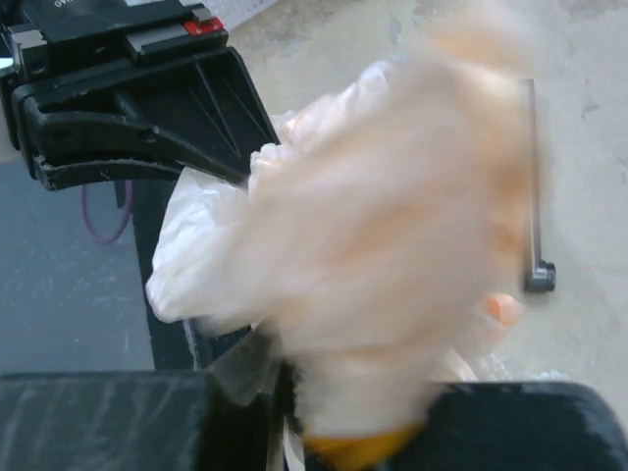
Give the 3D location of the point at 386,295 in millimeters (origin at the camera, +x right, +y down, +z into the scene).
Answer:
(12, 10, 74)

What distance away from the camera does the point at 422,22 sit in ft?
1.55

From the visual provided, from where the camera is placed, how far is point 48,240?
0.55 m

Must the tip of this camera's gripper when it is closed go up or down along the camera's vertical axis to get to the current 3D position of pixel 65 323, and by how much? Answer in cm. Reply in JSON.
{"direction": "down", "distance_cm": 7.7}

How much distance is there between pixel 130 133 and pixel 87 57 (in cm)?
3.4

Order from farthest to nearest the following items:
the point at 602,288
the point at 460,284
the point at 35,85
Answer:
the point at 602,288 → the point at 35,85 → the point at 460,284

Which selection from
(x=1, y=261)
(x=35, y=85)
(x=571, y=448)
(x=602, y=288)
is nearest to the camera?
(x=571, y=448)

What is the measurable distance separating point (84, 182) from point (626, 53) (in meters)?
0.46

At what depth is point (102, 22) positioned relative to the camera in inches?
6.70

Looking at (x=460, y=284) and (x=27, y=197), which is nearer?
(x=460, y=284)

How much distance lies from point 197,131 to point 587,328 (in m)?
0.32

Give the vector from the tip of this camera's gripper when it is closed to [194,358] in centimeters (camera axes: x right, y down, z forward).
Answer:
(-11.4, 9.7, 27.8)

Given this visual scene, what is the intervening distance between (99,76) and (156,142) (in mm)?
34

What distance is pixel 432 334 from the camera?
7.4 centimetres

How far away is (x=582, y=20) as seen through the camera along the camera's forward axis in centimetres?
41.6

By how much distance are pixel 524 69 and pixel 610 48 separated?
0.07 m

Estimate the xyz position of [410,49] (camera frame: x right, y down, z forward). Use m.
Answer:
(0.105, -0.202, 0.467)

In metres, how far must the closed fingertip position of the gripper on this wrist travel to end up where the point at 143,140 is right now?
0.10

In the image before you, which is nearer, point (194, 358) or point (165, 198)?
point (194, 358)

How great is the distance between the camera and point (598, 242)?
1.155 ft

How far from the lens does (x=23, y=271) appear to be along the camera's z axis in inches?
21.42

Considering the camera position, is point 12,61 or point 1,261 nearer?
point 12,61

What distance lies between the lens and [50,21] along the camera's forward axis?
0.571 feet

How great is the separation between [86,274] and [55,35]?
412mm

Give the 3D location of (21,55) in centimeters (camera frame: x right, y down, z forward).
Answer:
(-10.7, -6.6, 15.0)

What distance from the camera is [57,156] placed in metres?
0.18

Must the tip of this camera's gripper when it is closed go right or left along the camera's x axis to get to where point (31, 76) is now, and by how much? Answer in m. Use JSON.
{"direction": "left", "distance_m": 0.100}
